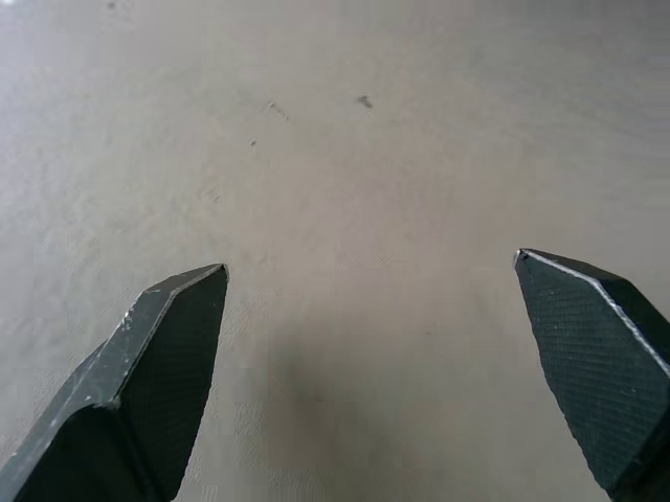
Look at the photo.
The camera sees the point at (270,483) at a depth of 8.4cm.
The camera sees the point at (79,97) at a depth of 15.7cm.
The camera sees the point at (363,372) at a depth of 10.2cm.
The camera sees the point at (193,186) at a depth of 13.4cm.
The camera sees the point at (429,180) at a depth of 14.5cm.
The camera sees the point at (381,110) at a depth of 16.8cm.
